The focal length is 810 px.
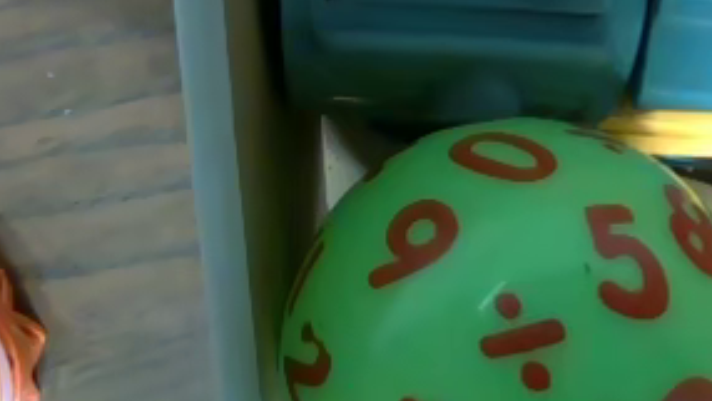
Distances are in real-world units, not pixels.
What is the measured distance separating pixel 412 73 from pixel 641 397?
54 millimetres

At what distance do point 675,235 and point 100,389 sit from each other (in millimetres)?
149

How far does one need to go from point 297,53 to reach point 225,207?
3.0cm

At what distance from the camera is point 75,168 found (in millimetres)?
188

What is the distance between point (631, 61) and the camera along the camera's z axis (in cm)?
11.3

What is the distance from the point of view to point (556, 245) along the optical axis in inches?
3.57

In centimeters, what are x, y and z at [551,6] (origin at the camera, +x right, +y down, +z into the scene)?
(2.6, -2.6, 10.9)

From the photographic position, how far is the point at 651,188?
96mm

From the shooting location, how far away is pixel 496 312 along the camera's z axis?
0.089 metres

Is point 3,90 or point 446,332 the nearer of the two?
point 446,332

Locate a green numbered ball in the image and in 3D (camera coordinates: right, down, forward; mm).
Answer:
[521, 364], at (19, 18, 88)

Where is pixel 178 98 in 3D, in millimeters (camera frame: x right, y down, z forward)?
(-38, -22, 184)

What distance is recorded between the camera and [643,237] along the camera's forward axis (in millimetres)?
92

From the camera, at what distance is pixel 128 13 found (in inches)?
7.18

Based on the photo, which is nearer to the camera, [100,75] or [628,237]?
[628,237]

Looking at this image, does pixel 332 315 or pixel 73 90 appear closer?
pixel 332 315

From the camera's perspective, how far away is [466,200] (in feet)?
0.312
